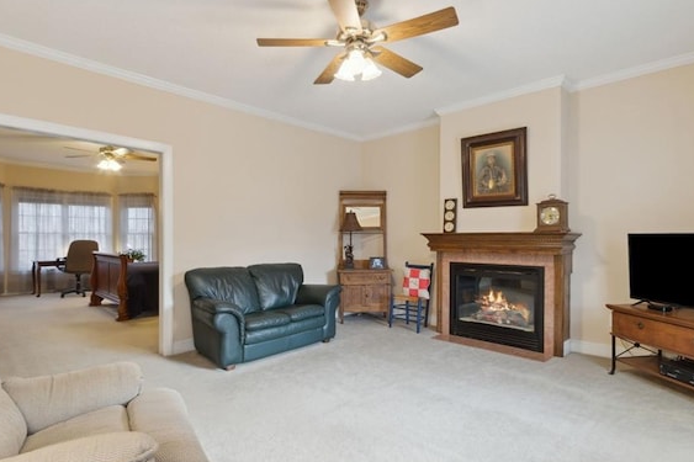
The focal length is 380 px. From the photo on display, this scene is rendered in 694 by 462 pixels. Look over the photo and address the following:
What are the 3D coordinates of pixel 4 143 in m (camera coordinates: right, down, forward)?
(-5.86, -1.49, 6.52)

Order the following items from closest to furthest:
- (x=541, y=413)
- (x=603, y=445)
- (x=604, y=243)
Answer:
1. (x=603, y=445)
2. (x=541, y=413)
3. (x=604, y=243)

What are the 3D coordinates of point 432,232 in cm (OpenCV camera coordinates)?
(117, 2, 529)

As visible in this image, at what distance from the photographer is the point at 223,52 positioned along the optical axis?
3317mm

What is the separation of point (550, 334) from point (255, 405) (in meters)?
2.96

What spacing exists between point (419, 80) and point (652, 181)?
7.94 ft

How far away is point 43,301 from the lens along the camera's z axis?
23.4ft

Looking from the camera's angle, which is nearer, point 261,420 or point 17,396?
point 17,396

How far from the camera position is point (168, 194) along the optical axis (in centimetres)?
402

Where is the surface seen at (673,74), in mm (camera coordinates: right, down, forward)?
(2992, -1431, 3566)

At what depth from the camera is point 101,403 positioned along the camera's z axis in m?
1.68

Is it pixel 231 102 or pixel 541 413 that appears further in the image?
pixel 231 102

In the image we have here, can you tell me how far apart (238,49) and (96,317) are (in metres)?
4.79

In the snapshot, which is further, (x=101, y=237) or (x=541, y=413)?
(x=101, y=237)

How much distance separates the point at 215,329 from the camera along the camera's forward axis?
3508 millimetres

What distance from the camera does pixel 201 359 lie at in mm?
3841

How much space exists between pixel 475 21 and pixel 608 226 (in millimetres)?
2471

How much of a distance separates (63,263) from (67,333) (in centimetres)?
420

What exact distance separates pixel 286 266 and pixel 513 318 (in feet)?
8.92

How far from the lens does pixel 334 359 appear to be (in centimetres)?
380

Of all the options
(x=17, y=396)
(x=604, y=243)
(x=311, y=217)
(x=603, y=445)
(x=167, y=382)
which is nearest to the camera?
(x=17, y=396)

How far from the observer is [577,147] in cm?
410

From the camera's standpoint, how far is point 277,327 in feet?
12.6
